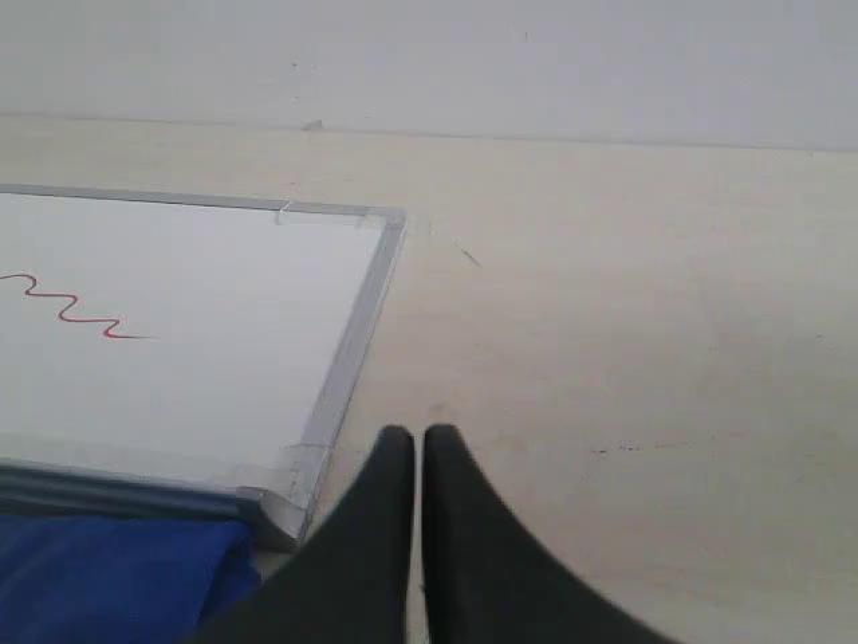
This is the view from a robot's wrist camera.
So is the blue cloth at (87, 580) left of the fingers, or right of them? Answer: Pretty sure it's left.
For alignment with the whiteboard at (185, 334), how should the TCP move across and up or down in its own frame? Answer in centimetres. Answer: The sideways and vertical offset from the gripper's axis to the whiteboard at (185, 334) is 14.7 centimetres left and 9.6 centimetres down.
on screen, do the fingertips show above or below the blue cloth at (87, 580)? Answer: In the frame, the fingertips are above the blue cloth at (87, 580).
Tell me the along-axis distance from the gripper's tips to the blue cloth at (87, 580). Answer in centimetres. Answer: Around 10.2 centimetres forward.
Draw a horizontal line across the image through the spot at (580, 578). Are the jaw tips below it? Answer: No.
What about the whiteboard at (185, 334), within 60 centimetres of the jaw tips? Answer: Yes
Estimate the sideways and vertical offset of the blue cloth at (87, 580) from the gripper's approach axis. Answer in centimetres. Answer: The gripper should go 12.9 centimetres left and 12.0 centimetres down.
